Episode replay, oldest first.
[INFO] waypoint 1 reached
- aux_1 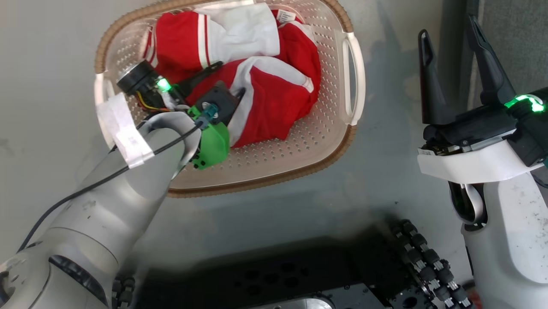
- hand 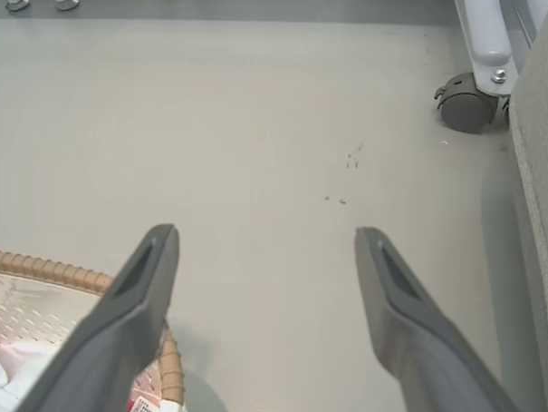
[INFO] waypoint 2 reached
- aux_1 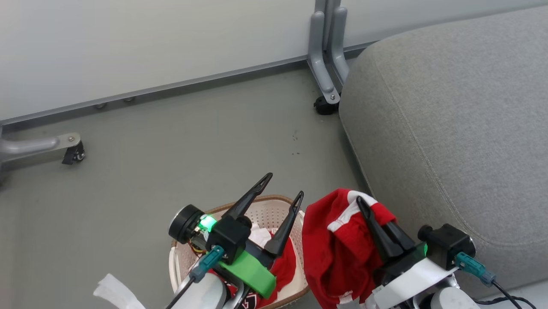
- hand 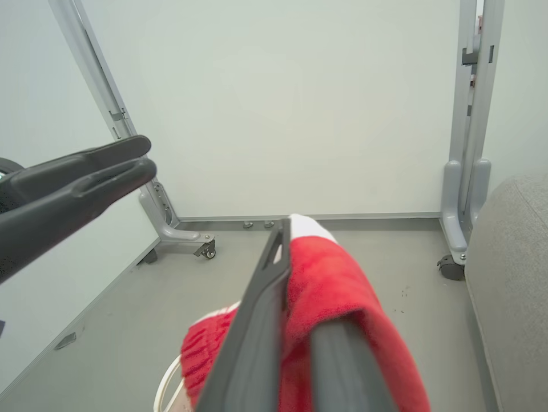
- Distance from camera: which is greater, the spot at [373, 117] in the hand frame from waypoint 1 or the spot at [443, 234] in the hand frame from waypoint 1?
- the spot at [373, 117] in the hand frame from waypoint 1
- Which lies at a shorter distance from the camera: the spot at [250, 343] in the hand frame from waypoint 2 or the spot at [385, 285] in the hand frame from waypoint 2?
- the spot at [250, 343] in the hand frame from waypoint 2
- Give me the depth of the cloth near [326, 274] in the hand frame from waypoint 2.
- 0.077 metres
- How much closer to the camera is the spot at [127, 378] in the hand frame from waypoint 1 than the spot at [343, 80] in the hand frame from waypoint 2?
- 0.605 metres
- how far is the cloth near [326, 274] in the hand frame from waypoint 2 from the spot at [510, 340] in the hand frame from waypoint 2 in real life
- 0.395 metres
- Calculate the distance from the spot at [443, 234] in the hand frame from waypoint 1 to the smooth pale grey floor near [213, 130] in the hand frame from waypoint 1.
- 0.264 metres
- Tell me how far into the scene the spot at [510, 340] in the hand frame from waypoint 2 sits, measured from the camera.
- 0.321 metres
